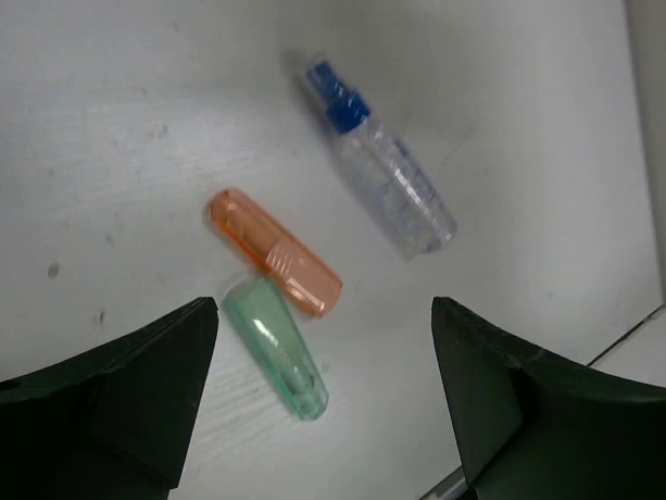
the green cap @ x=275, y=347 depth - 21.6 centimetres
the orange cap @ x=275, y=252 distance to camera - 21.7 centimetres
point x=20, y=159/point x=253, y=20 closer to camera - point x=20, y=159
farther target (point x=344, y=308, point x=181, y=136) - point x=344, y=308
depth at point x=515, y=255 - 34.3 centimetres
